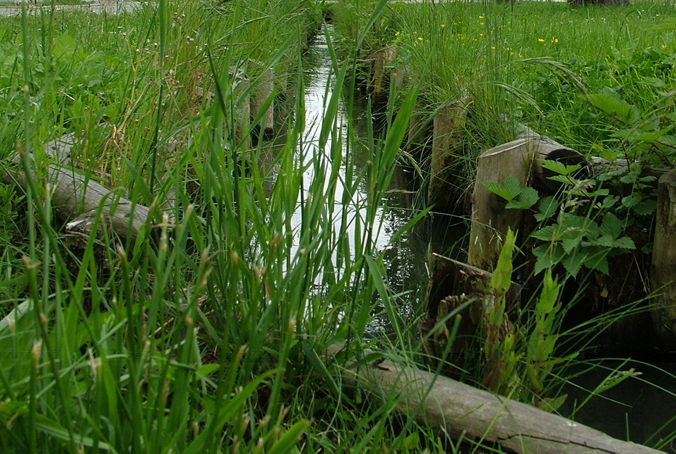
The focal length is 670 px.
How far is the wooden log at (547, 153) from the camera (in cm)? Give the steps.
Edge pixels: (515, 130), (587, 164)
Physical size ~ 32.8 cm
Size in pixels = sqrt((587 - 515)**2 + (164 - 130)**2) = 80 px
Distance from the camera = focal length * physical size / size in pixels = 670 * 32.8 / 80 = 274.7 cm
